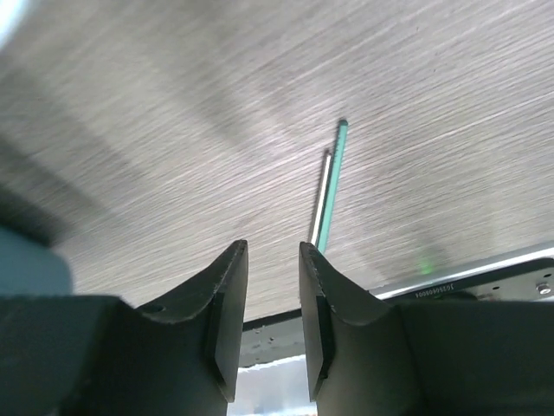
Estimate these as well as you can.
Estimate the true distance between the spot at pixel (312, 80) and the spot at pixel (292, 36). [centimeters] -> 2.1 centimeters
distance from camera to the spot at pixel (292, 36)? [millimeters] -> 134 millimeters
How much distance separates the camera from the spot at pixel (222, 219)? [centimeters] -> 22.2 centimeters
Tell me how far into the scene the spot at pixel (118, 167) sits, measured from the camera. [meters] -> 0.184 meters
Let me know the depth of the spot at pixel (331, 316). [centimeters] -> 7.0 centimeters
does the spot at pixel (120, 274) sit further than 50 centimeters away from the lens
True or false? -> false
